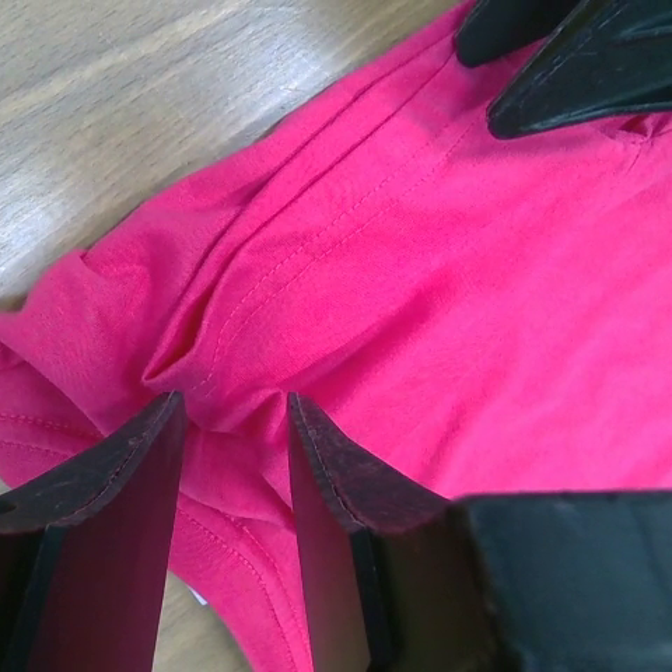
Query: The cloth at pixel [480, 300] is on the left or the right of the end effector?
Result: right
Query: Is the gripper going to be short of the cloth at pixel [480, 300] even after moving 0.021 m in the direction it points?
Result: yep
